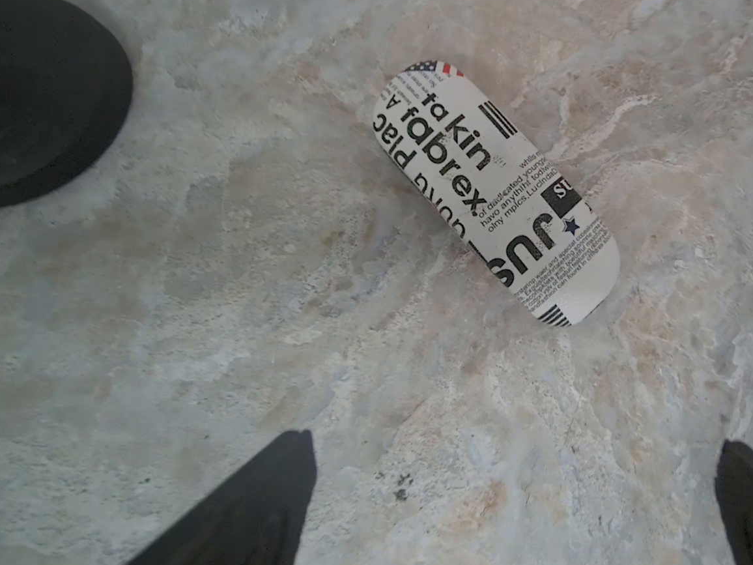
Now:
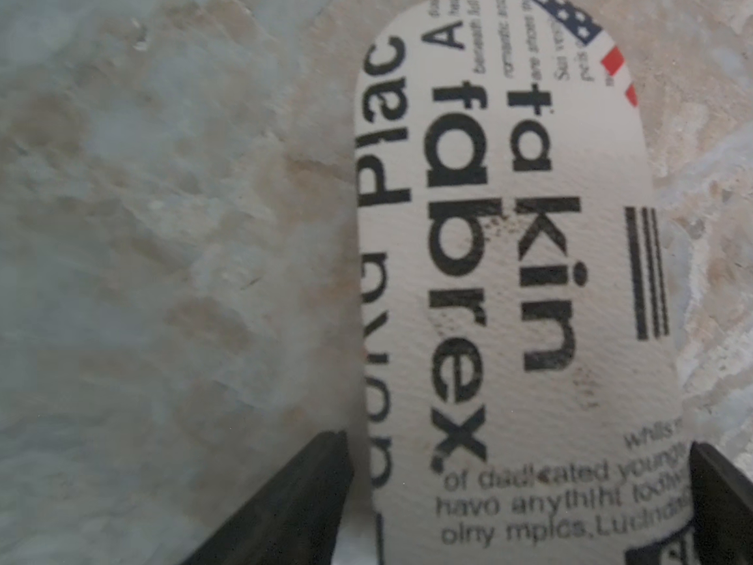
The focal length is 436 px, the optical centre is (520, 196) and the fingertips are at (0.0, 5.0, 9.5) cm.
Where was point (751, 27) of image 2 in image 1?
[582, 6]
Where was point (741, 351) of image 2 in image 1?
[590, 142]
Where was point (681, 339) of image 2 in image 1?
[557, 136]
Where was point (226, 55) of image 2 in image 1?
[360, 44]
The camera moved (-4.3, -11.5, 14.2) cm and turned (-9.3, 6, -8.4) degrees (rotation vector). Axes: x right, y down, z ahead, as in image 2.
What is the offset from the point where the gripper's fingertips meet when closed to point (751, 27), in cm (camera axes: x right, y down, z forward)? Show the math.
Match in image 1: (582, 6)
Lens distortion: small
With the camera's turn undone = (582, 6) rotated by (9.3, -6, 8.4) degrees = (574, -73)
Disparity in x = 574 − 751 = -177 px
Pixels from centre = 574 − 520 = 54 px
Depth = (focal length × move right − pixels from centre × move ahead) ÷ disparity = (436 × (-4.3) − 54 × 14.2) ÷ (-177) = (-1874.8 − 766.8) ÷ (-177) = -2641.6 ÷ (-177) = 14.9 cm
Right of the camera ≈ 7.9 cm
Down from the camera ≈ -5.4 cm
Offset = (right, down, depth) − fingertips = (7.9, -5.4, 14.9) − (0.0, 5.0, 9.5) = (7.9, -10.4, 5.4) cm
Would closing now pinch that exact spot? no
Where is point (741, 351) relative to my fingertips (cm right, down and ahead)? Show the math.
Match in image 1: (590, 142)
Lens distortion: small
With the camera's turn undone = (590, 142) rotated by (9.3, -6, 8.4) degrees = (558, 77)
Disparity in y = 77 − 351 = -274 px
Pixels from centre = 77 − 196 = -119 px
Depth = (focal length × move down − pixels from centre × move ahead) ÷ disparity = (436 × (-11.5) − (-119) × 14.2) ÷ (-274) = (-5014 − (-1689.8)) ÷ (-274) = -3324.2 ÷ (-274) = 12.1 cm
Right of the camera ≈ 6.2 cm
Down from the camera ≈ 4.0 cm
Offset = (right, down, depth) − fingertips = (6.2, 4.0, 12.1) − (0.0, 5.0, 9.5) = (6.2, -1.0, 2.6) cm
Would closing now pinch that exact spot? no
